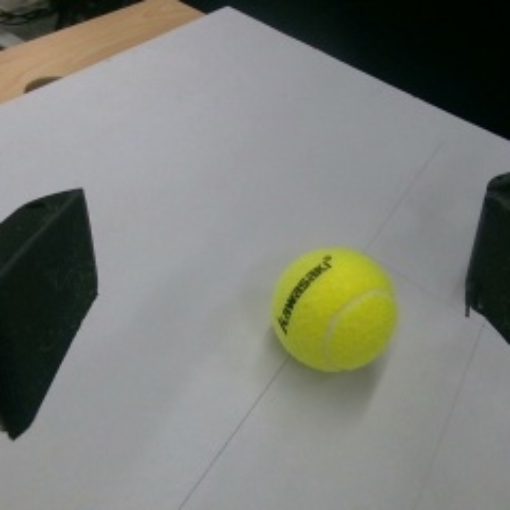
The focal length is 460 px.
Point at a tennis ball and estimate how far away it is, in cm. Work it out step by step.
Pixel: (332, 302)
Endpoints: (273, 309), (396, 309)
Size in pixels = 396 − 273 = 123 px
True size ≈ 6.3 cm
Depth = focal length × true size ÷ size in pixels = 460 × 6.3 ÷ 123 = 23.6 cm
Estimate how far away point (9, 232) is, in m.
0.080
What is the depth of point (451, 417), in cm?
26.2
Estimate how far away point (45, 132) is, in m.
0.352
